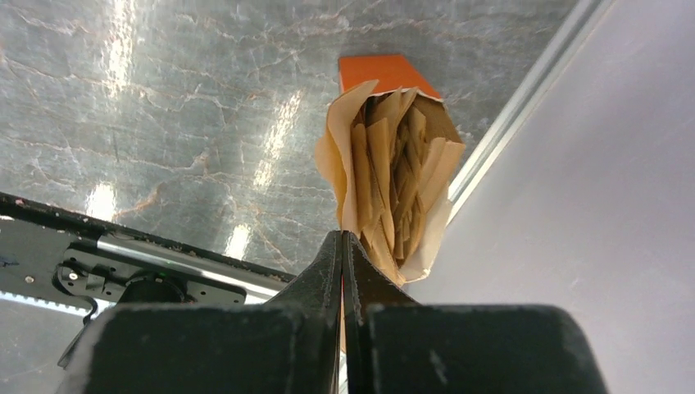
* **the spot at pixel (614,315) z-depth (mm):** 238
* **the spot at pixel (107,139) distance to camera (mm):** 324
* **the spot at pixel (510,108) depth from viewpoint (mm):** 335
* **straight-line distance the spot at pixel (510,108) to the spot at pixel (614,315) (mm):** 193
* **camera depth of the spot at pixel (320,95) (mm):** 316
